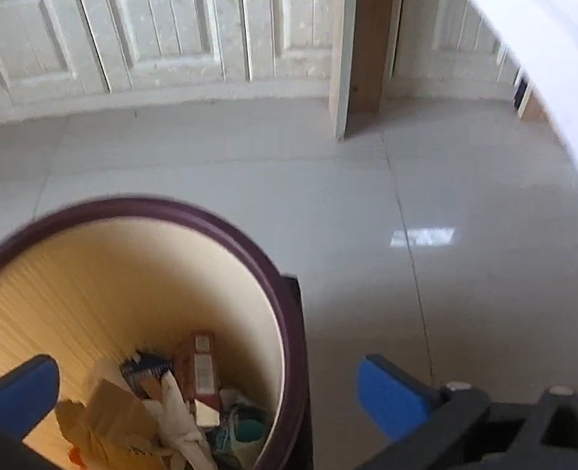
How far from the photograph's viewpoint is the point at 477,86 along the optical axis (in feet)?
3.646

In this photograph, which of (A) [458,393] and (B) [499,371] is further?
(B) [499,371]

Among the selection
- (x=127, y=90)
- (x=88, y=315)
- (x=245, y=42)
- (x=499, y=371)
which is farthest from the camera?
(x=127, y=90)

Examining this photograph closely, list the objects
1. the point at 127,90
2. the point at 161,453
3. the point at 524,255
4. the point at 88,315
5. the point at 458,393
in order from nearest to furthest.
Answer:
1. the point at 458,393
2. the point at 161,453
3. the point at 88,315
4. the point at 524,255
5. the point at 127,90

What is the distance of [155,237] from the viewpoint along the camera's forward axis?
1.072 ft

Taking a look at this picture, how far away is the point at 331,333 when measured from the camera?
798 mm

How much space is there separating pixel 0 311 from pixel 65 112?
96.3 centimetres

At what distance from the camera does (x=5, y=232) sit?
90.4 cm

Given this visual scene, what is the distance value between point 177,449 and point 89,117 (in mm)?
989

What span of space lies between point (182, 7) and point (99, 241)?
75.5cm

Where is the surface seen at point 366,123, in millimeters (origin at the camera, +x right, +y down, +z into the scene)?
(185, -259, 1089)

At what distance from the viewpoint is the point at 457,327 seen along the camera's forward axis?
2.638 ft

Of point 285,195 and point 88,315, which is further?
point 285,195

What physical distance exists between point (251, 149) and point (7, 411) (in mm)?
977

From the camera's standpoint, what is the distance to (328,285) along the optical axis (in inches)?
33.43

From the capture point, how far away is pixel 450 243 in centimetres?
90.4

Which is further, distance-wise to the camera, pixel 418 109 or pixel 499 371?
pixel 418 109

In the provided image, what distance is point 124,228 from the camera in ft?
1.059

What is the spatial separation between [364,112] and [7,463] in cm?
110.7

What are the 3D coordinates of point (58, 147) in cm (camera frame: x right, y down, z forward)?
(-55.4, -21.8, 104.9)

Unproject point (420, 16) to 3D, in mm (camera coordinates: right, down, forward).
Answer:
(304, -475, 948)

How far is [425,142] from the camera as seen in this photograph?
106.0 centimetres

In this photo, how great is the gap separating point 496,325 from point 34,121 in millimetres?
1188
